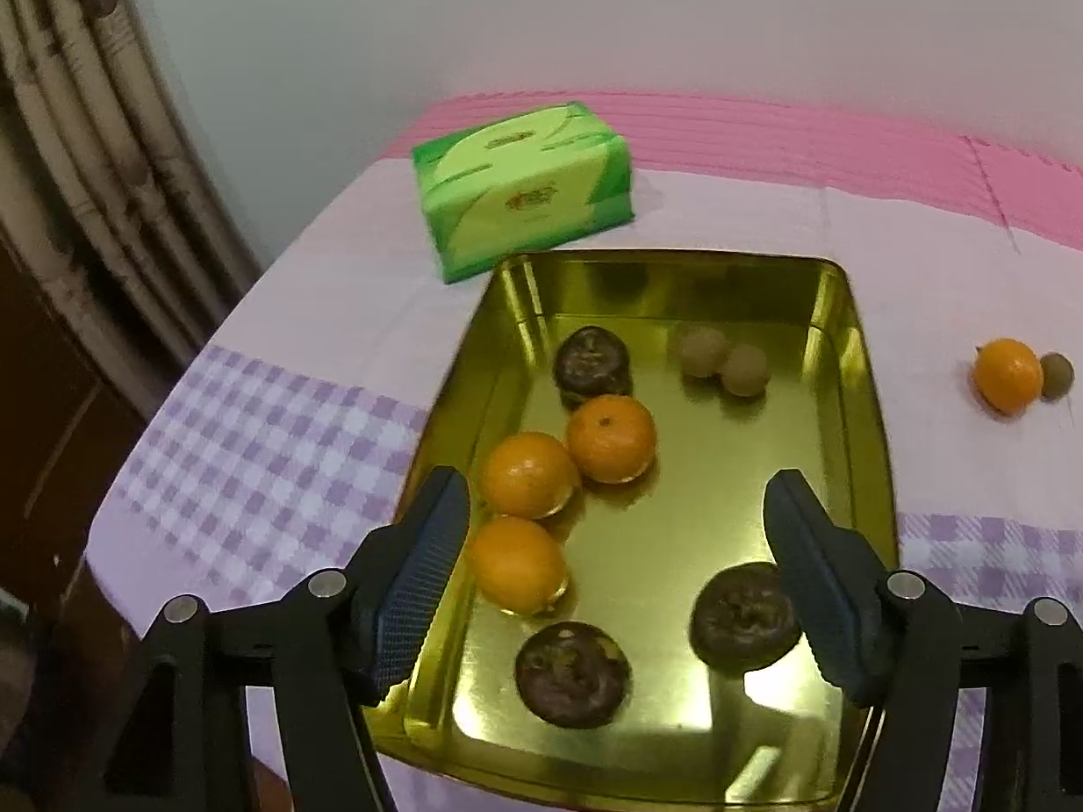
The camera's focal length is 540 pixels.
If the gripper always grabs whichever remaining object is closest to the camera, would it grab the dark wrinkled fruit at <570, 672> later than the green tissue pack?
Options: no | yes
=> no
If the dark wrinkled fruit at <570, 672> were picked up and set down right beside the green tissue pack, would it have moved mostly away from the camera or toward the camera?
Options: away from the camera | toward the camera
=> away from the camera
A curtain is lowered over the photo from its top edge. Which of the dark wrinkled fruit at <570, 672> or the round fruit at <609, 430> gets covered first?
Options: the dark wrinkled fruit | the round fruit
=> the round fruit
